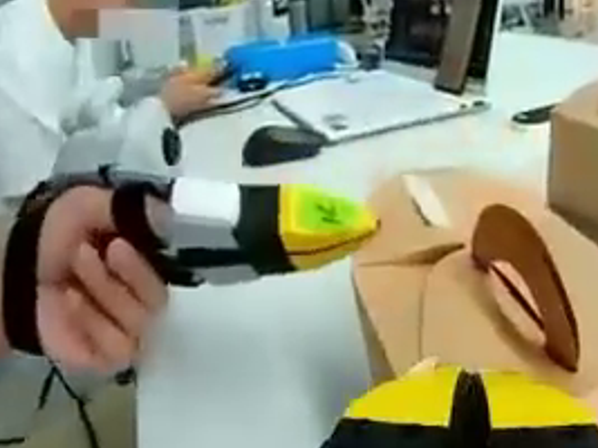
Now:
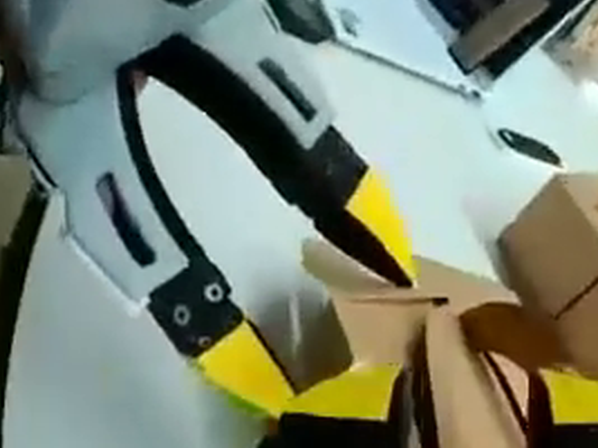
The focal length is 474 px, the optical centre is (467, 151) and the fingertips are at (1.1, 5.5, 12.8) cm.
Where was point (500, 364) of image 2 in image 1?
[503, 270]
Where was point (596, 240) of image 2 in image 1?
out of view
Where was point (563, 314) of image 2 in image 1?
out of view
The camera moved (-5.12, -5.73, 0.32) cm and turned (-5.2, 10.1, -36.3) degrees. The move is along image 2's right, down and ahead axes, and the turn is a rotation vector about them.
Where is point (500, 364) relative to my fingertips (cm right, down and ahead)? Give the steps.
In image 1: (503, 270)
Lens distortion: too large to triangulate
Depth ~ 15.1 cm
Right of the camera ~ 1.1 cm
Down from the camera ~ 7.3 cm
From the fingertips = (right, down, depth) - fingertips = (1.1, 7.3, 15.1) - (1.1, 5.5, 12.8) = (0.0, 1.8, 2.3) cm
Between the fingers? no
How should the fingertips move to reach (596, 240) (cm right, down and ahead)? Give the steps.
In image 1: out of view, so can't triangulate
Depth ~ 33.1 cm
Right of the camera ~ 9.4 cm
Down from the camera ~ 6.5 cm
From the fingertips = (right, down, depth) - fingertips = (9.4, 6.5, 33.1) - (1.1, 5.5, 12.8) = (8.3, 1.0, 20.3) cm
Between the fingers? no
